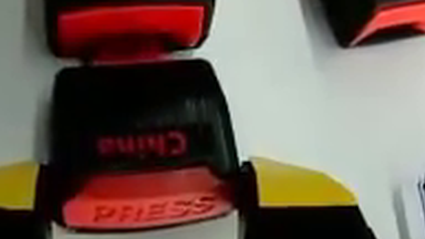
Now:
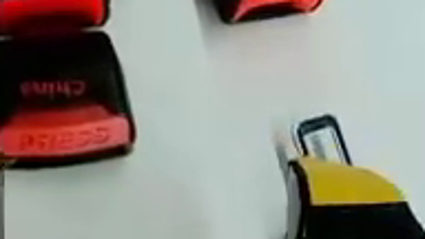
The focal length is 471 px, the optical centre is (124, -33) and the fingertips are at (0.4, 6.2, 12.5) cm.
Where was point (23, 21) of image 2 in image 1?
[99, 39]
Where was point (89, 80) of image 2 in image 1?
[190, 130]
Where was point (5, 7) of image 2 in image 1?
[76, 21]
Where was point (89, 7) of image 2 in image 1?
[186, 26]
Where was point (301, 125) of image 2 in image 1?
out of view
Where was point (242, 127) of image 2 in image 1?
[361, 176]
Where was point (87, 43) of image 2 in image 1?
[185, 76]
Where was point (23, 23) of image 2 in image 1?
[99, 42]
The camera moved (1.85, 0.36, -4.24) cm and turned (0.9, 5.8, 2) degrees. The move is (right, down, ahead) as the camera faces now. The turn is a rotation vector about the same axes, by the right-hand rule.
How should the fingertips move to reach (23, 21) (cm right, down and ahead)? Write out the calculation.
Same point in image 1: (99, 39)
Lens distortion: small
With the camera's turn undone = (99, 39) rotated by (-0.9, -5.8, -2) degrees = (53, 49)
Parallax in x = 53 - 23 = 30 px
Pixels from centre = 53 - 124 = -71 px
Depth = (focal length * move right - pixels from centre * move ahead) / parallax = (471 * 1.85 - (-71) * (-4.24)) / 30 = (871.35 - 301.04) / 30 = 570.31 / 30 = 19.0 cm
Right of the camera = (x - centre x) * depth / focal length = (23 - 124) * 19.0 / 471 = -4.1 cm
Down from the camera = (y - centre y) * depth / focal length = (21 - (-33)) * 19.0 / 471 = 2.2 cm
From the fingertips = (right, down, depth) - fingertips = (-4.1, 2.2, 19.0) - (0.4, 6.2, 12.5) = (-4.5, -4.0, 6.5) cm
Between the fingers? no
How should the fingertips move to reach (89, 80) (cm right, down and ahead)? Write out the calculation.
Same point in image 1: (190, 130)
Lens distortion: significant, but it mostly cancels in the depth
With the camera's turn undone = (190, 130) rotated by (-0.9, -5.8, -2) degrees = (148, 135)
Parallax in x = 148 - 89 = 59 px
Pixels from centre = 148 - 124 = 24 px
Depth = (focal length * move right - pixels from centre * move ahead) / parallax = (471 * 1.85 - 24 * (-4.24)) / 59 = (871.35 - (-101.76)) / 59 = 973.11 / 59 = 16.5 cm
Right of the camera ~ -1.3 cm
Down from the camera ~ 4.1 cm
From the fingertips = (right, down, depth) - fingertips = (-1.3, 4.1, 16.5) - (0.4, 6.2, 12.5) = (-1.7, -2.1, 4.0) cm
Between the fingers? no
